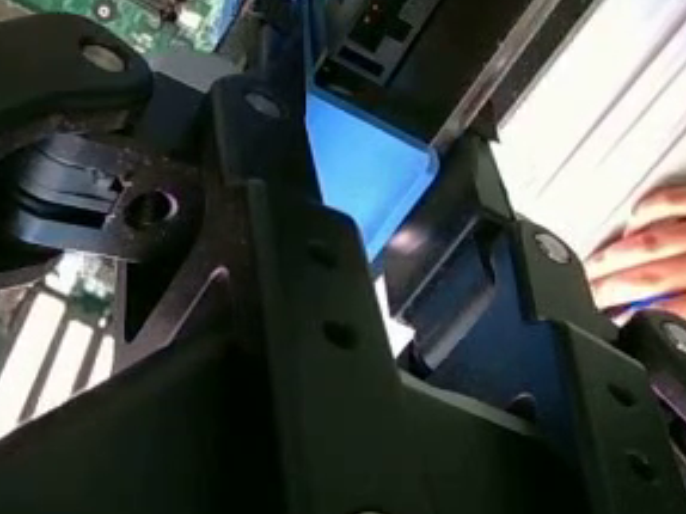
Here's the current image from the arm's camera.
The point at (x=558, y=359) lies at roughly 10.1 centimeters from the camera.
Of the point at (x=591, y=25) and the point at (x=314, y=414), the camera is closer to the point at (x=314, y=414).
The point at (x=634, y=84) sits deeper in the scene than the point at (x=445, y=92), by 31.8 centimeters.
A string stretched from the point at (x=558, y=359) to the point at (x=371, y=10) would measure 6.5 centimeters.
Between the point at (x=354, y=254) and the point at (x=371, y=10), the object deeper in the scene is the point at (x=371, y=10).
